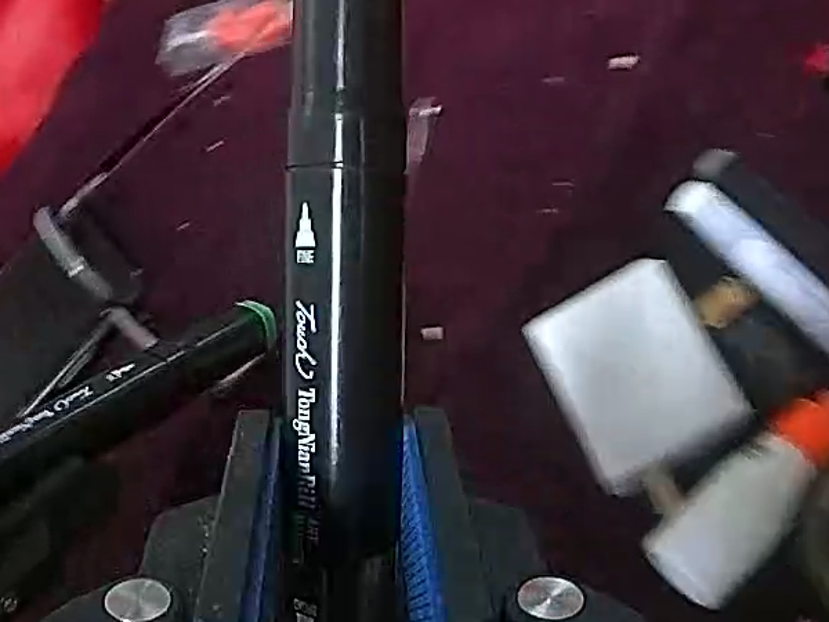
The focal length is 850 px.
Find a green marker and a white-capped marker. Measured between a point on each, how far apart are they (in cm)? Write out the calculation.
Green marker: pixel (46, 445), depth: about 17.7 cm
White-capped marker: pixel (343, 190), depth: about 11.2 cm
Difference in the image plane: about 8.4 cm
Depth difference = 17.7 - 11.2 = 6.5 cm
Distance = sqrt(difference in the image plane^2 + depth difference^2) = sqrt(8.4^2 + 6.5^2) = 10.6 cm
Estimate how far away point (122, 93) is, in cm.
43.8
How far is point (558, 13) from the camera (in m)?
0.337
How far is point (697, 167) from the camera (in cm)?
27.8
